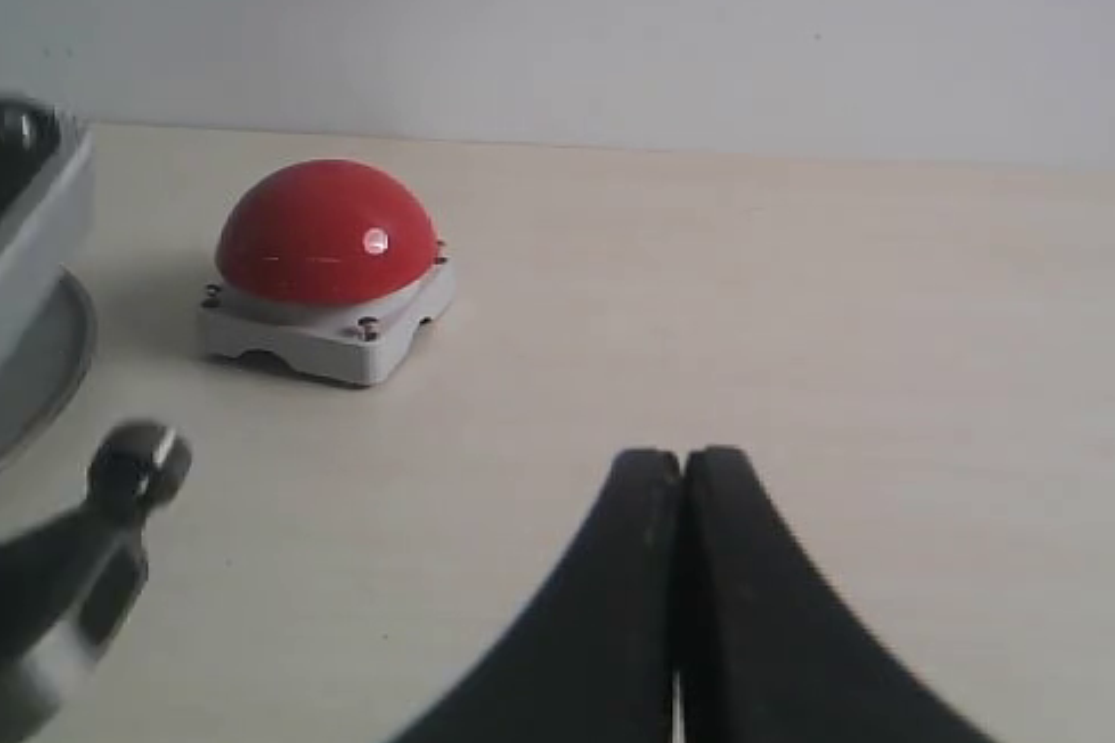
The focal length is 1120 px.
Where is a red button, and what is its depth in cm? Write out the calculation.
Location: (322, 233)
Edge pixels: (224, 232), (434, 232)
Span in the image = 434 − 224 = 210 px
True span ≈ 8.4 cm
Distance from the camera = focal length × true span / span in the image = 1120 × 8.4 / 210 = 44.8 cm
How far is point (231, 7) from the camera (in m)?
0.657
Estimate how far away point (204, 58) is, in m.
0.674
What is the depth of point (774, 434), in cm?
45.5
